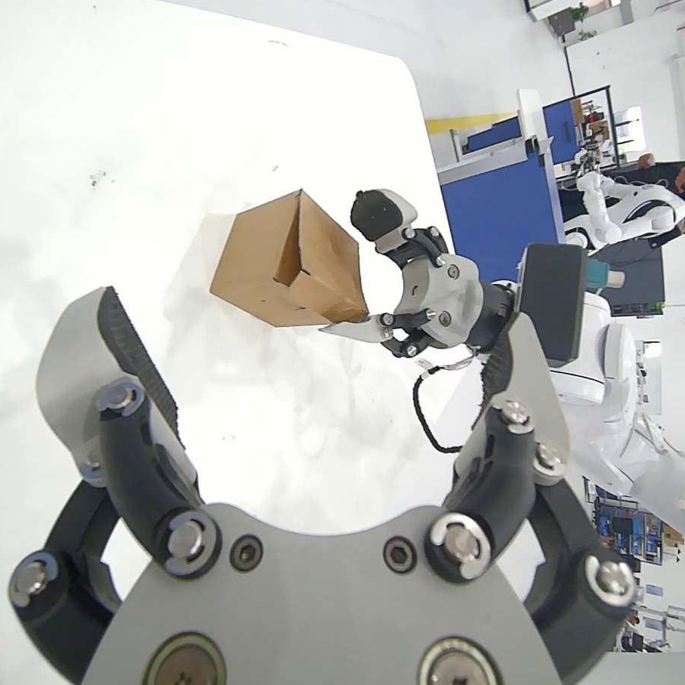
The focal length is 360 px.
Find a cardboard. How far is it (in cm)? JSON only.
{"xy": [289, 263], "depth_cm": 25.6}
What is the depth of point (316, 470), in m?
0.382
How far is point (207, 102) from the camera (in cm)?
31.3
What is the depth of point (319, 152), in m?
0.428
